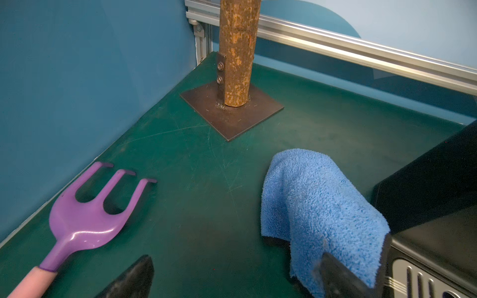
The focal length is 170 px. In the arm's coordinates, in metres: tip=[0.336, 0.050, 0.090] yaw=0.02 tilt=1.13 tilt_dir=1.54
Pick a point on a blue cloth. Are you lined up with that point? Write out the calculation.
Blue cloth: pixel (315, 204)
Where the gripper would land if it went straight down: (228, 264)
Error right in the image ≈ 0.065 m
Error up in the image ≈ 0.032 m
Image right, in the arm's axes = (cos(yaw), sin(yaw)) = (cos(0.02), sin(0.02)) = (1.000, 0.020)
Image up, in the arm's axes = (-sin(yaw), cos(yaw)) = (-0.020, 1.000)
Move = error right × image right + error up × image up = 0.065 × (1.000, 0.020) + 0.032 × (-0.020, 1.000) = (0.064, 0.033) m
New position = tip + move = (0.336, 0.050) + (0.064, 0.033) = (0.400, 0.083) m
Distance to move = √(0.064² + 0.033²) = 0.072 m
Lined up (within 0.02 m)? 0.072 ≥ 0.02, so no
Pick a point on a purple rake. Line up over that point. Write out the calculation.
Purple rake: pixel (85, 221)
Where the gripper would land if it went straight down: (228, 264)
Error right in the image ≈ -0.132 m
Error up in the image ≈ 0.028 m
Image right, in the arm's axes = (cos(yaw), sin(yaw)) = (cos(0.02), sin(0.02)) = (1.000, 0.020)
Image up, in the arm's axes = (-sin(yaw), cos(yaw)) = (-0.020, 1.000)
Move = error right × image right + error up × image up = -0.132 × (1.000, 0.020) + 0.028 × (-0.020, 1.000) = (-0.133, 0.025) m
New position = tip + move = (0.336, 0.050) + (-0.133, 0.025) = (0.203, 0.075) m
Distance to move = √((-0.133)² + 0.025²) = 0.135 m
Lined up already (within 0.02 m)? 0.135 ≥ 0.02, so no
